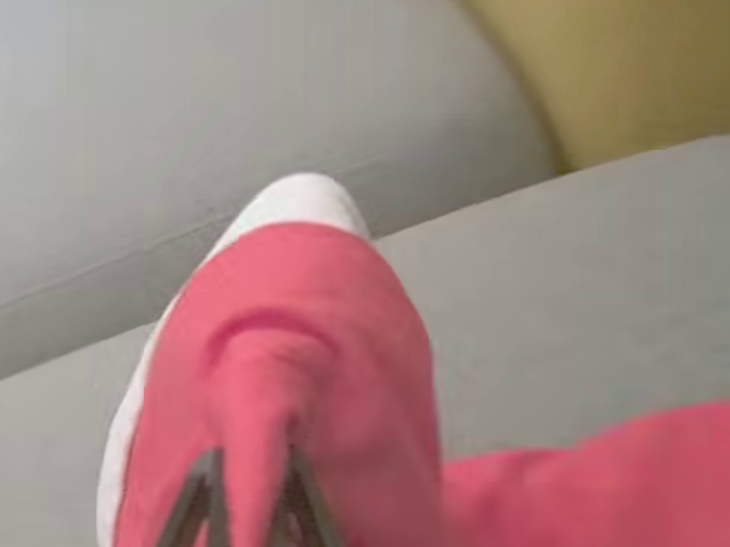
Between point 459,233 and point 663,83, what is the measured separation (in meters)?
0.182

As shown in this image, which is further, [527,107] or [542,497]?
[527,107]

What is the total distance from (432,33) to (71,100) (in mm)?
280

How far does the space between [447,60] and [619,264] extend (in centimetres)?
25.0

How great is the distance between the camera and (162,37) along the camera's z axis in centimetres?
62.1

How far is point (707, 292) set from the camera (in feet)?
1.002

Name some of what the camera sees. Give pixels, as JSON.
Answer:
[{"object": "red garment", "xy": [297, 309]}]

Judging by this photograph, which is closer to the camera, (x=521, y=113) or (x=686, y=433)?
(x=686, y=433)

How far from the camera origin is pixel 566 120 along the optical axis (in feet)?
1.715

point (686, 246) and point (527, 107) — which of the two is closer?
point (686, 246)

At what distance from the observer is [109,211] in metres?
0.494

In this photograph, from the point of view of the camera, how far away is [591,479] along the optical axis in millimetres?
223

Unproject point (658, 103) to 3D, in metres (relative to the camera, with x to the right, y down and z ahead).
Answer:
(0.166, -0.095, 0.478)

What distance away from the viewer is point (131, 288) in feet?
1.583

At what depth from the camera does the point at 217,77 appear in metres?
0.558

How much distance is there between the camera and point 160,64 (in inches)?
23.15

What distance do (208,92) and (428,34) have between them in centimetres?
15.7

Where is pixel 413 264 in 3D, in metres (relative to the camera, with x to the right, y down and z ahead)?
(0.022, -0.003, 0.359)
